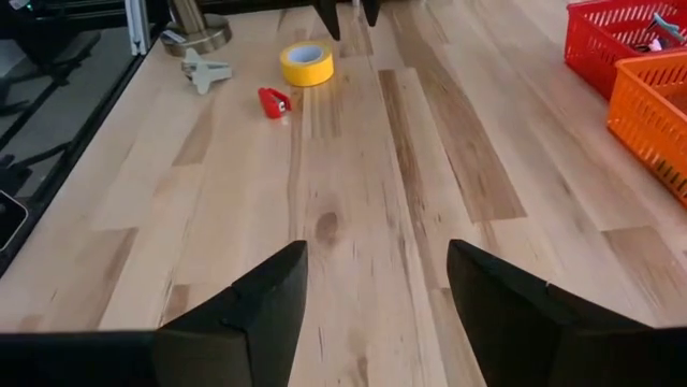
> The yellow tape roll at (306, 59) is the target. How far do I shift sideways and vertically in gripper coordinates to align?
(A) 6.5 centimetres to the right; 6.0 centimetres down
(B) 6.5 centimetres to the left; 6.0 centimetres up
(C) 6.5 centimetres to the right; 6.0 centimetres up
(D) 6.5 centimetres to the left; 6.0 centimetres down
(B)
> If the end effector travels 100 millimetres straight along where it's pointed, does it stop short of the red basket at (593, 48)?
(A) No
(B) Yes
(B)
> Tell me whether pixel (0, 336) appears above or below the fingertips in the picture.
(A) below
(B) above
(A)
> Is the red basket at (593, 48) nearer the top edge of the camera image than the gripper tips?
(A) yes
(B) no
(A)
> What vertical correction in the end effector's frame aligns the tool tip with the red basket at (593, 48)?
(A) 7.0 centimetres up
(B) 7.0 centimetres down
(A)
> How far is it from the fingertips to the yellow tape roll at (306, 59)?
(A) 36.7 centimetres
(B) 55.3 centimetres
(A)
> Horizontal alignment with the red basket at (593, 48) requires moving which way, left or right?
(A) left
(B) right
(B)
